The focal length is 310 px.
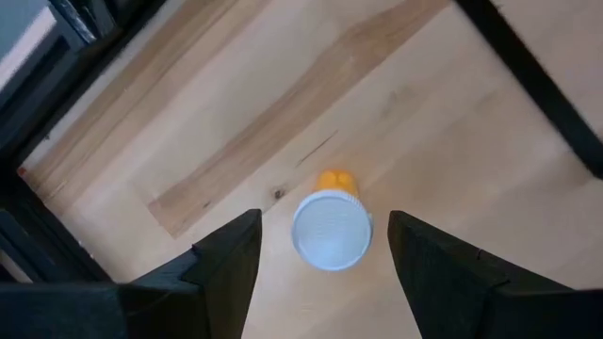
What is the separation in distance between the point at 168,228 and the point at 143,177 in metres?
0.03

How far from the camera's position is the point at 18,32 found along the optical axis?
160 millimetres

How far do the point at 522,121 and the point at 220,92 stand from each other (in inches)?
5.63

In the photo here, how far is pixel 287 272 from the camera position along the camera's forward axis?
6.45 inches

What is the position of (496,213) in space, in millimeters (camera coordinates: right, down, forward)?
(92, 20, 145)

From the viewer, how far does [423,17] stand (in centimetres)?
13.6

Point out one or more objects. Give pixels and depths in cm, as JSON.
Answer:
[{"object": "small orange bottle", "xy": [329, 226], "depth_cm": 9.6}]

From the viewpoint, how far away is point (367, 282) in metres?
0.16

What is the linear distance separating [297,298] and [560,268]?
0.430ft

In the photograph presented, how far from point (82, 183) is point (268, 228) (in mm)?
111

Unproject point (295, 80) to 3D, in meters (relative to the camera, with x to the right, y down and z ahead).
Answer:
(-0.004, -0.044, 0.148)

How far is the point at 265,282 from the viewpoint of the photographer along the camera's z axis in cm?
16.7

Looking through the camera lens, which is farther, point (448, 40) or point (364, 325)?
point (364, 325)

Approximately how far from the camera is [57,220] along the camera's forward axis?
0.581 ft

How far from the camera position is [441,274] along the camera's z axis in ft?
0.24

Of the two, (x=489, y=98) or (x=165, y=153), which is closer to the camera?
(x=489, y=98)

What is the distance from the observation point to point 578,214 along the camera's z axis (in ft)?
0.46
